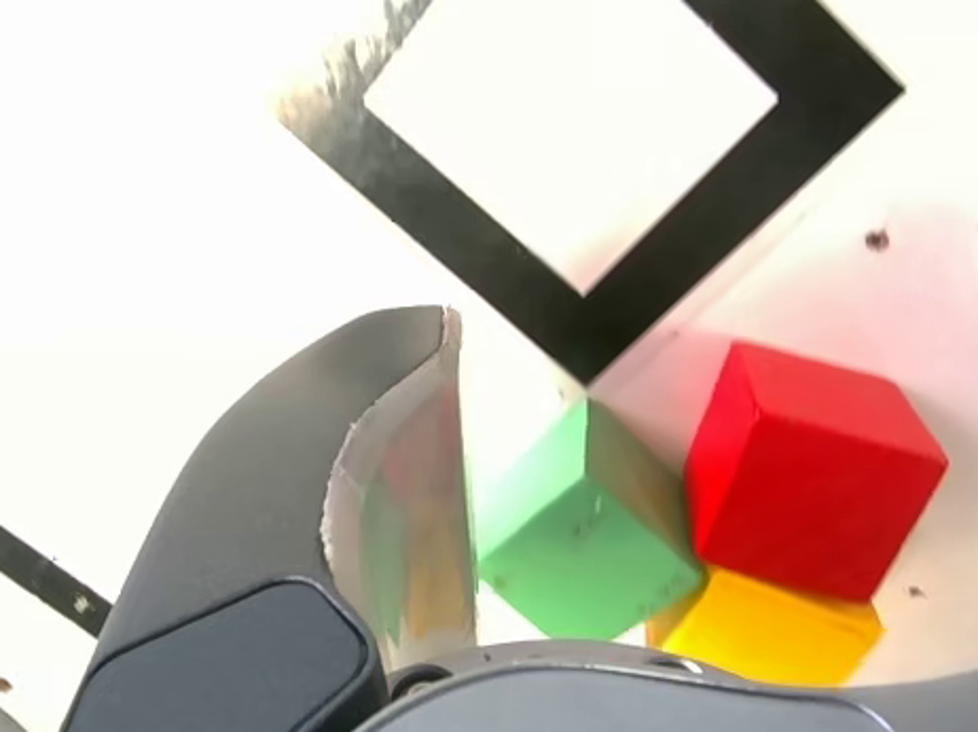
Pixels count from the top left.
Seen from the camera, does reaching the yellow cube at 758,629 from its right put the hand between the green cube at 583,544 and the yellow cube at 758,629?
No
To push the yellow cube at 758,629 closer to the green cube at 583,544, which way in the camera image should the gripper shove it, right or left?
Left
A scanner reads this picture one horizontal line at a time, beginning with the top line. Which of the red cube at 813,466 or the yellow cube at 758,629 does it reach first?
The red cube
Suppose the image is rotated 180 degrees. Which of the yellow cube at 758,629 or the red cube at 813,466 would end up nearer the bottom edge?
The red cube
Which side edge of the image, left or right, would the red cube at 813,466 reach if pushed sideways along the longest route out?
Left
